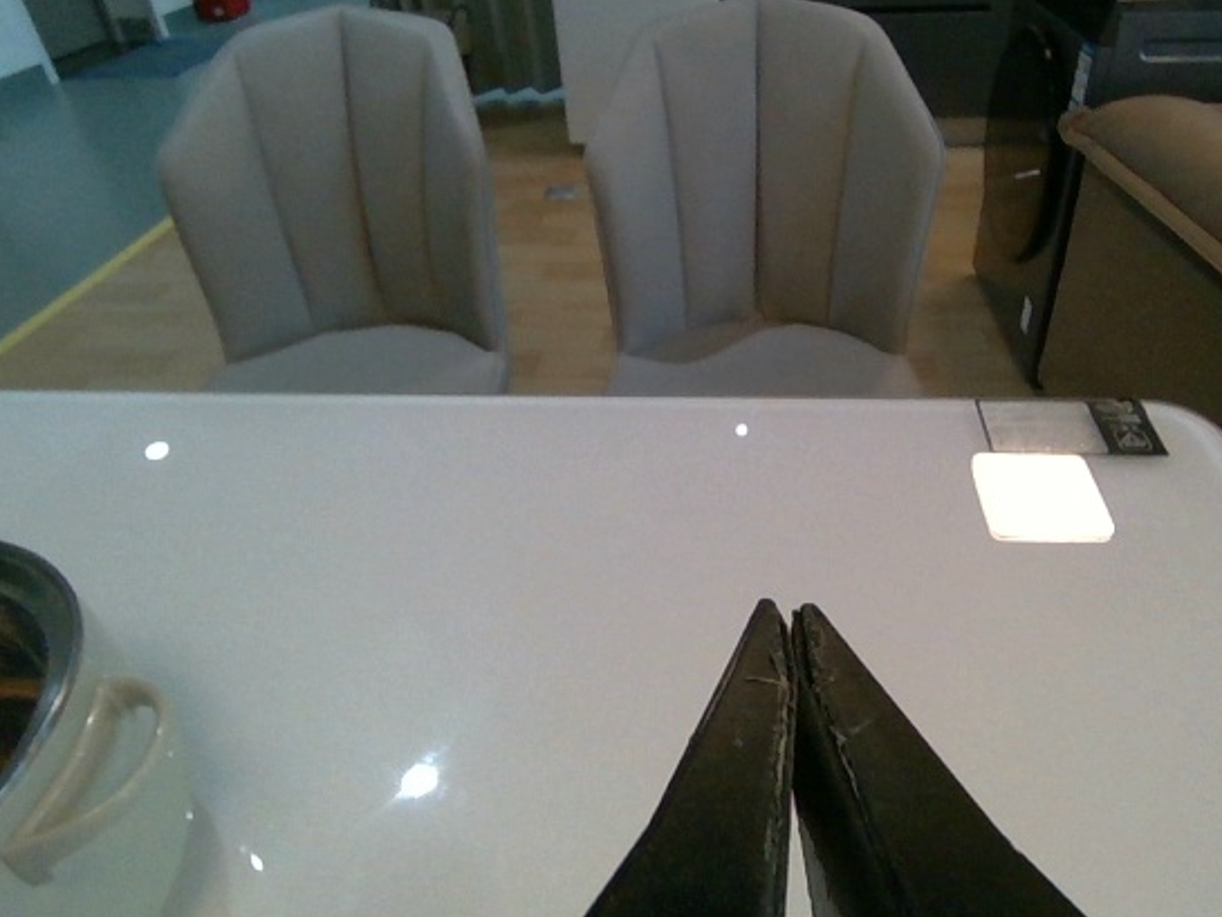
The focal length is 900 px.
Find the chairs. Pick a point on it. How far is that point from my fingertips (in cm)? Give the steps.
Where the fingertips would meet: at (783, 634), depth ≈ 10.0 cm
Chairs: at (770, 198), depth ≈ 122.1 cm
Forward = object depth - fingertip depth = 122.1 - 10.0 = 112.1 cm
Right of the fingertips ≈ 6.9 cm
Down from the fingertips ≈ -34.5 cm
Total distance = √(forward² + right² + down²) = √(112.1² + 6.9² + (-34.5)²) = 117.5 cm
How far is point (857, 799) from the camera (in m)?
0.071
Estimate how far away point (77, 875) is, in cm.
32.7
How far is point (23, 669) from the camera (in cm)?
43.2
